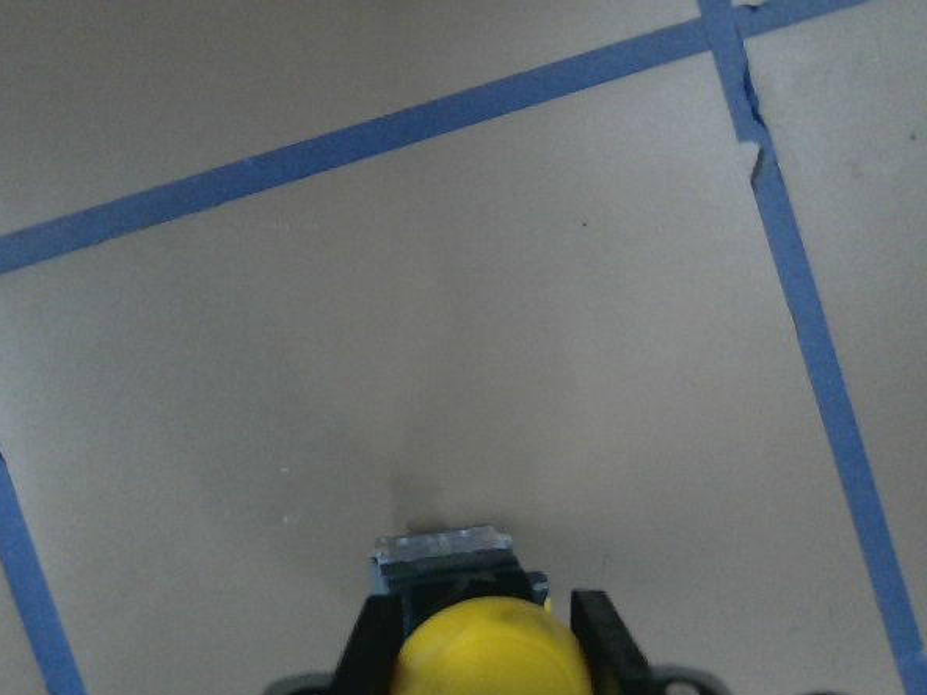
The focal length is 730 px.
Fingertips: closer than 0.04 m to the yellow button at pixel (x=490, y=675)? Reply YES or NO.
YES
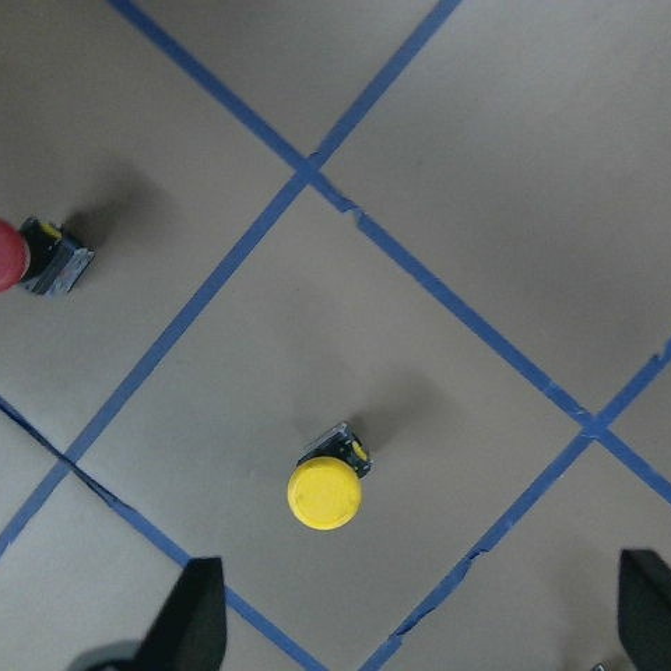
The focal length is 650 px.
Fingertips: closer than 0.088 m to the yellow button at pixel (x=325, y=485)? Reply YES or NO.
NO
